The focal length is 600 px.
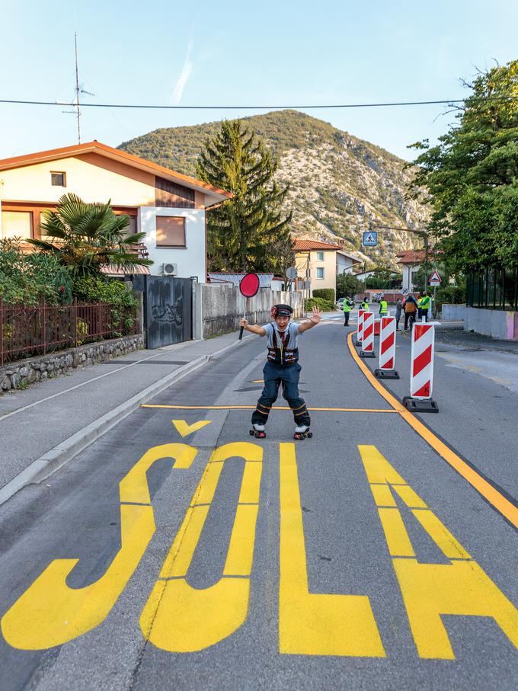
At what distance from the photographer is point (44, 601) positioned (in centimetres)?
334

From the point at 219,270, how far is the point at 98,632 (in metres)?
51.8

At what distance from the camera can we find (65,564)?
3.80 m

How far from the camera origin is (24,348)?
420 inches

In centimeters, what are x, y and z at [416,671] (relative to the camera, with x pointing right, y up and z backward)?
(70, -145, -267)

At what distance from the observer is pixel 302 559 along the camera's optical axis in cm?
378

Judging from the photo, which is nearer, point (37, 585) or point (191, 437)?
point (37, 585)

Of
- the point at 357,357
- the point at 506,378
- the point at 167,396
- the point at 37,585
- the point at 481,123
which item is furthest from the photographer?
the point at 481,123

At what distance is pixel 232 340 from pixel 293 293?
2808cm

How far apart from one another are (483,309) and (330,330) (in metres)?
7.48

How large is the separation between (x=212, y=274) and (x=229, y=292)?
17324 millimetres

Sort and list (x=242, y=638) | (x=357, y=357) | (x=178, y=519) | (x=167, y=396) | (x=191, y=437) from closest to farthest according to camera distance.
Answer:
(x=242, y=638)
(x=178, y=519)
(x=191, y=437)
(x=167, y=396)
(x=357, y=357)

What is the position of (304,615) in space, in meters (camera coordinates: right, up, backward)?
(0.24, -1.40, -3.12)

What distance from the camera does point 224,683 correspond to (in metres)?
2.60

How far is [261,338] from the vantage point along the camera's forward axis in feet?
85.5

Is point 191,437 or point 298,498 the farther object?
point 191,437

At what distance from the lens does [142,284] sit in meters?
17.6

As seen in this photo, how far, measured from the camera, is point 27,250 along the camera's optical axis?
20203mm

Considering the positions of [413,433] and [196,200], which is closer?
[413,433]

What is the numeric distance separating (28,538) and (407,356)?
14263mm

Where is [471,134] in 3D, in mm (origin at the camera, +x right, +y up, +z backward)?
(9054, 8973, -25578)

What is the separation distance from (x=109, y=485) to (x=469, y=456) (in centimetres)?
361

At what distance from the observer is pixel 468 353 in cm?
1875
